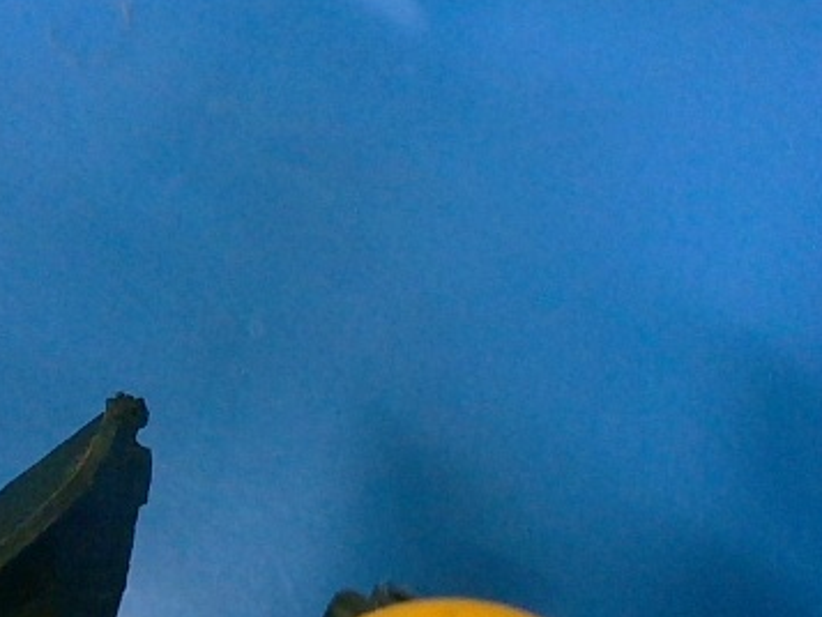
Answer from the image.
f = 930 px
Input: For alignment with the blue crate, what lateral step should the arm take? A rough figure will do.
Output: 10 mm right.
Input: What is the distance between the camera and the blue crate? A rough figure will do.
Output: 162 mm.
